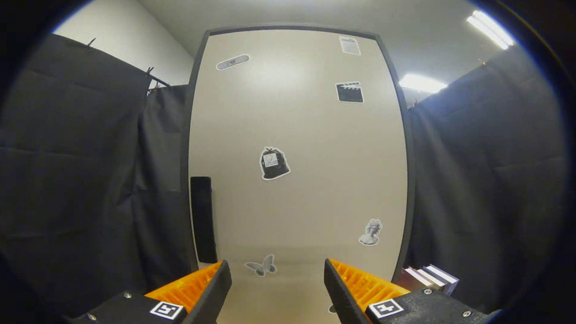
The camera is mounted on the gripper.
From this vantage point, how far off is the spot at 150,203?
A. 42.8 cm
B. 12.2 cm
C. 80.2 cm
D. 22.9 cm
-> C
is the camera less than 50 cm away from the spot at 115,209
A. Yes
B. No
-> B
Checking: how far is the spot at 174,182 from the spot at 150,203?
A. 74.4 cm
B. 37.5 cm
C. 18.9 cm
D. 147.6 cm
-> C
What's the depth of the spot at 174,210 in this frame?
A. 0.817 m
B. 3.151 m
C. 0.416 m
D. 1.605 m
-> A
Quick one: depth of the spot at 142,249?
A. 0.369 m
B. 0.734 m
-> B
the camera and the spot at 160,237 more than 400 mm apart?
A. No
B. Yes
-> B
